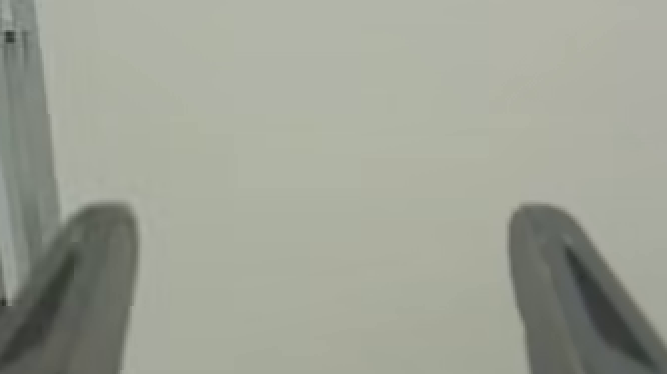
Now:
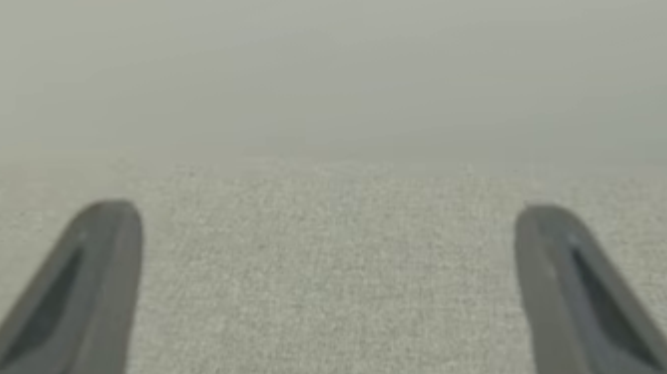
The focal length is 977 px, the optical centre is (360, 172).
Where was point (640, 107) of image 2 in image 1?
out of view
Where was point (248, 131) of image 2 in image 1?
out of view
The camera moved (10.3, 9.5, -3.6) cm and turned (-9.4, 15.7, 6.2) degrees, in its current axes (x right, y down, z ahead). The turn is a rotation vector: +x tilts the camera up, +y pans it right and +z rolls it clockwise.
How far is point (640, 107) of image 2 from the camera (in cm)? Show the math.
In image 1: out of view, so can't triangulate
Depth by eye ≈ 73.6 cm
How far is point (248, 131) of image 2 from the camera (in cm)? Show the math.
In image 1: out of view, so can't triangulate
Depth by eye ≈ 78.5 cm
